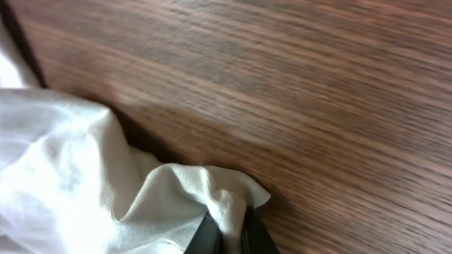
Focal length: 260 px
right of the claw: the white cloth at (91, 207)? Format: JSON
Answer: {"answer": false}
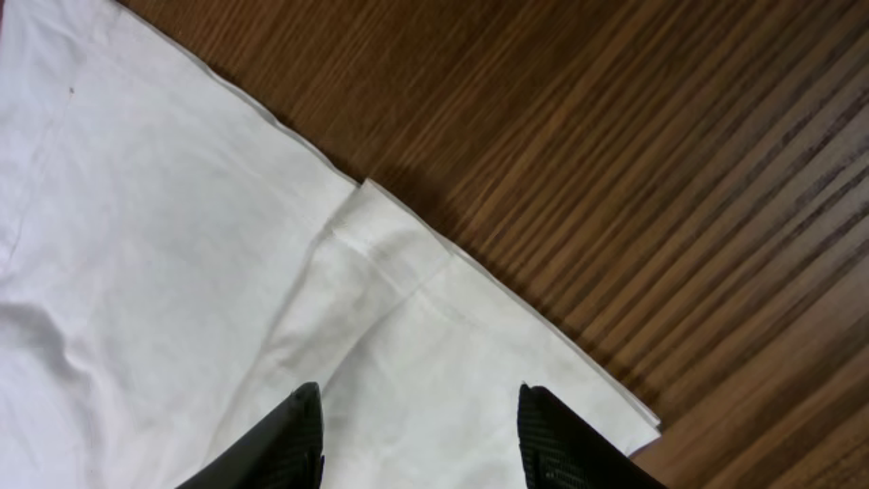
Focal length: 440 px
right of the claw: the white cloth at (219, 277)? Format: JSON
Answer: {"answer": false}
